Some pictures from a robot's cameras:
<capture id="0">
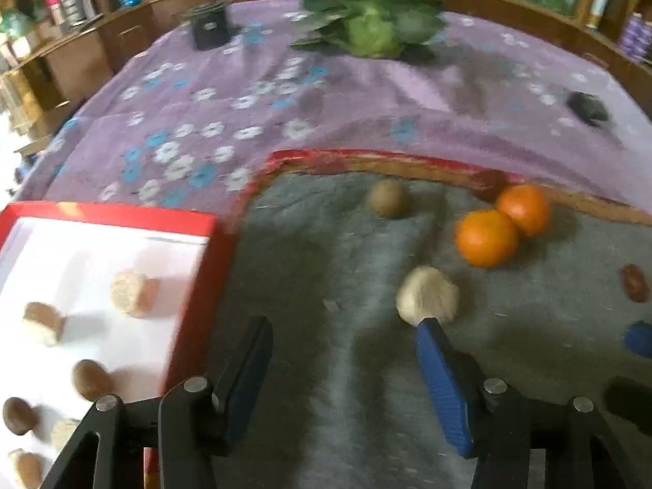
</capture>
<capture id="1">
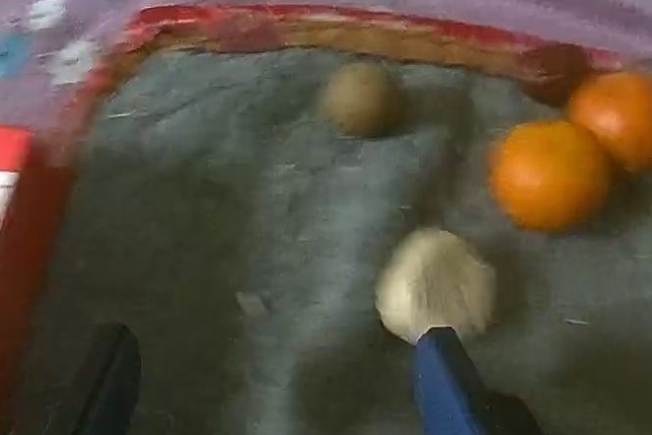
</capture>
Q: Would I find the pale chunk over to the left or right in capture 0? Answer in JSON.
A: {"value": "right"}
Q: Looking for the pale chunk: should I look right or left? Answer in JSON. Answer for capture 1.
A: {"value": "right"}
